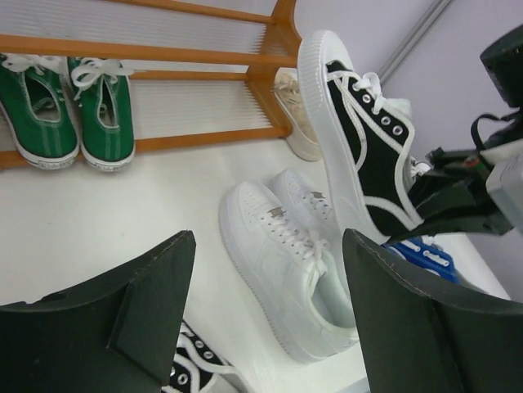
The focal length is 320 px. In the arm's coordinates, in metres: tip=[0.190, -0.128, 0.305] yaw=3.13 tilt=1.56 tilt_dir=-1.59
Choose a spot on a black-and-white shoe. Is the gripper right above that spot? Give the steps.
Black-and-white shoe: pixel (198, 370)
Where the gripper would land: (165, 365)
Offset right in the picture ≈ 0.022 m
Offset up in the picture ≈ -0.016 m
Picture right, in the arm's axes = (cos(yaw), sin(yaw)) = (cos(3.13), sin(3.13)) = (-1.000, 0.012)
Picture up, in the arm's axes = (-sin(yaw), cos(yaw)) = (-0.012, -1.000)
Move = offset right × picture right + offset up × picture up = 0.022 × (-1.000, 0.012) + (-0.016) × (-0.012, -1.000) = (-0.022, 0.016) m
Target = tip + move = (0.190, -0.128) + (-0.022, 0.016) = (0.168, -0.112) m
Length of the move = √((-0.022)² + 0.016²) = 0.027 m
Lined up (within 0.02 m)? 0.027 ≥ 0.02, so no
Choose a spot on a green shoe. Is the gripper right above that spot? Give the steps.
Green shoe: pixel (33, 106)
Where the gripper would land: (165, 365)
Offset right in the picture ≈ -0.226 m
Offset up in the picture ≈ 0.248 m
Picture right, in the arm's axes = (cos(yaw), sin(yaw)) = (cos(3.13), sin(3.13)) = (-1.000, 0.012)
Picture up, in the arm's axes = (-sin(yaw), cos(yaw)) = (-0.012, -1.000)
Move = offset right × picture right + offset up × picture up = -0.226 × (-1.000, 0.012) + 0.248 × (-0.012, -1.000) = (0.223, -0.251) m
Target = tip + move = (0.190, -0.128) + (0.223, -0.251) = (0.413, -0.379) m
Length of the move = √(0.223² + (-0.251)²) = 0.336 m
Lined up (within 0.02 m)? 0.336 ≥ 0.02, so no
